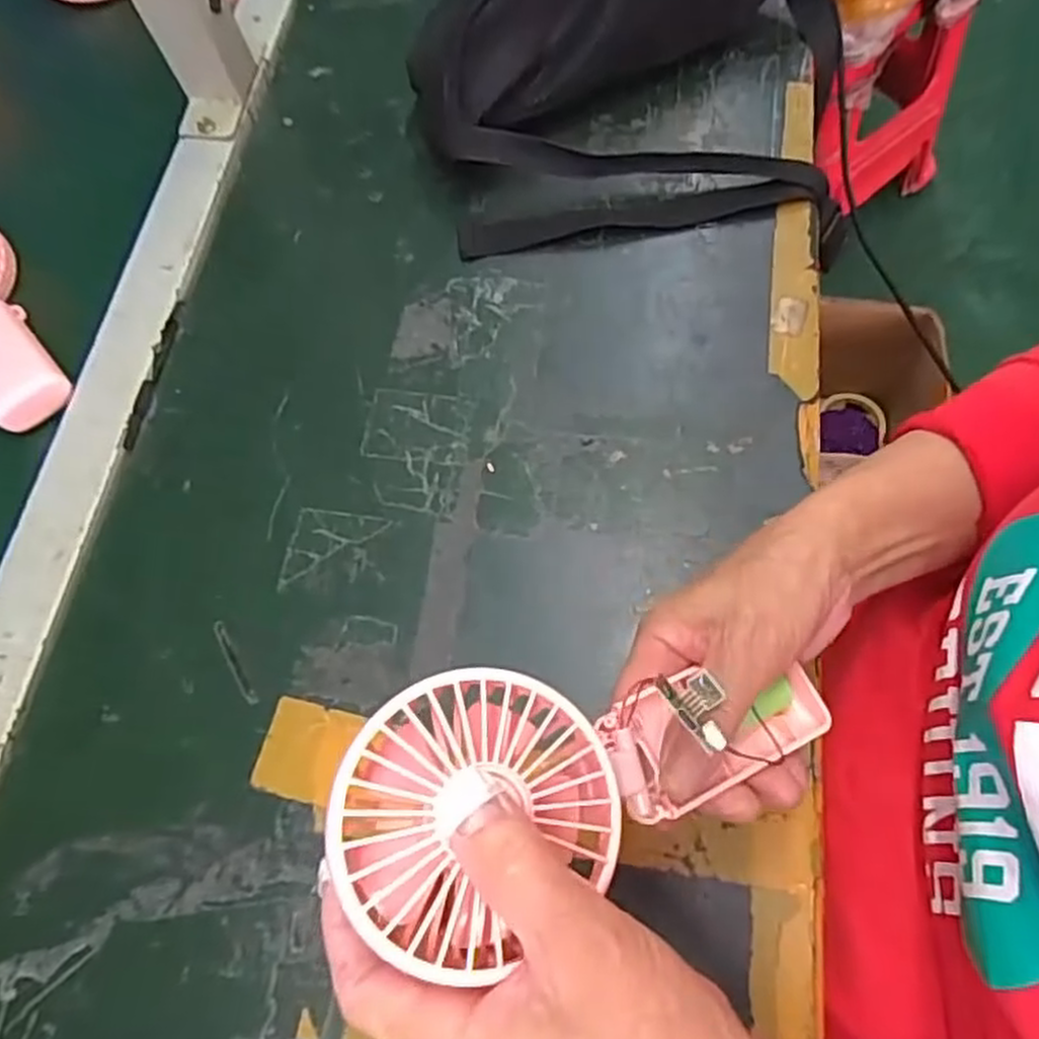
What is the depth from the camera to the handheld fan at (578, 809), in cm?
25.9
